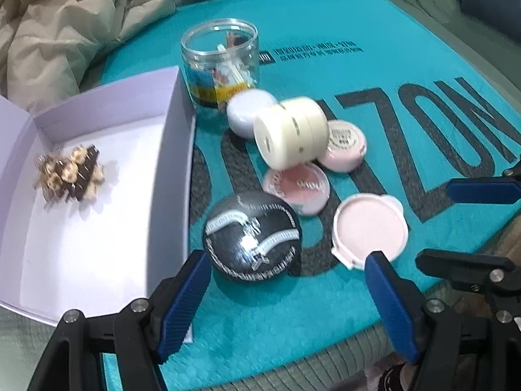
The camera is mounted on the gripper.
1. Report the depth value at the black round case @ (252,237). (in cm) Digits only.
16.1
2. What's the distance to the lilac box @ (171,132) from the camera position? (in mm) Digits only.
179
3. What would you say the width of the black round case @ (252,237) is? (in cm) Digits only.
6.4
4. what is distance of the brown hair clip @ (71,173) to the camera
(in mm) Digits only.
165
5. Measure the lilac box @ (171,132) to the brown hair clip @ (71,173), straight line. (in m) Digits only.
0.105
